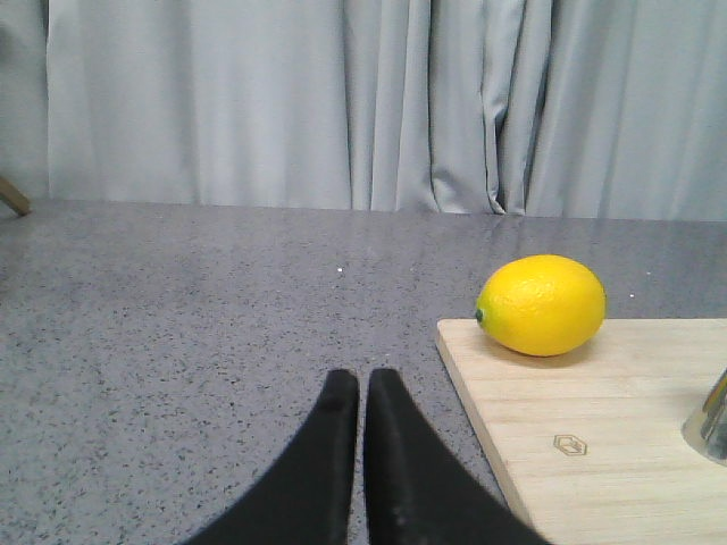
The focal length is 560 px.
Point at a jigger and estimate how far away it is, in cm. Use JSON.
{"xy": [705, 428], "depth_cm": 29.8}
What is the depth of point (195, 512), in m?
0.270
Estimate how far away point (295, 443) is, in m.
0.083
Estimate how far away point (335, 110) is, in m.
0.698
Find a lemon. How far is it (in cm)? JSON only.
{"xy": [541, 305], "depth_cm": 35.0}
